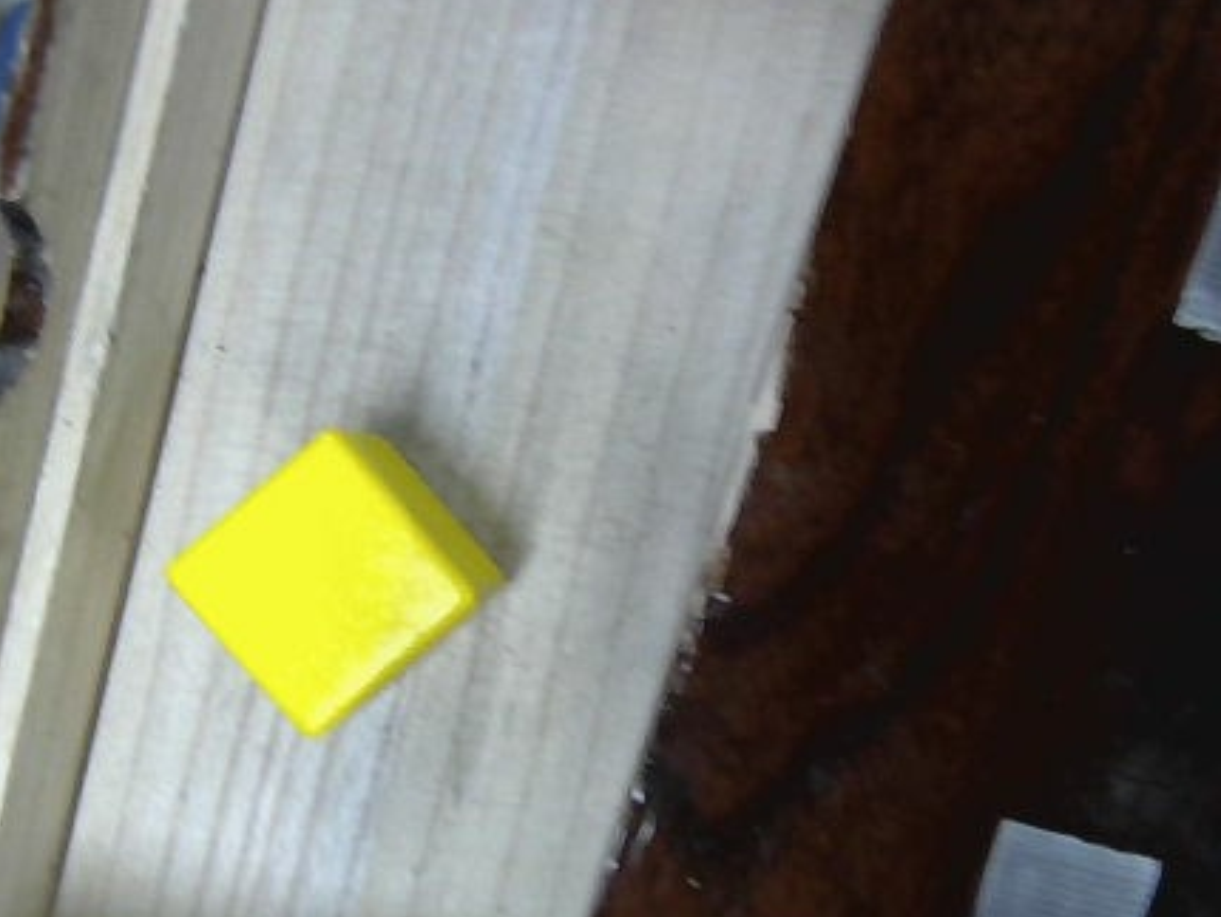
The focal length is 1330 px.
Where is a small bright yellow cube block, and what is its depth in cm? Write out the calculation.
Location: (342, 569)
Edge pixels: (238, 658), (430, 493)
Apparent size = √((430 - 238)² + (658 - 493)²) = 253 px
Actual size ≈ 5.4 cm
Depth = focal length × actual size / apparent size = 1330 × 5.4 / 253 = 28.4 cm
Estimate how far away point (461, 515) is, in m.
0.33
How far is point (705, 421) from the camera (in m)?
0.33
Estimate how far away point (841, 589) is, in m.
0.24
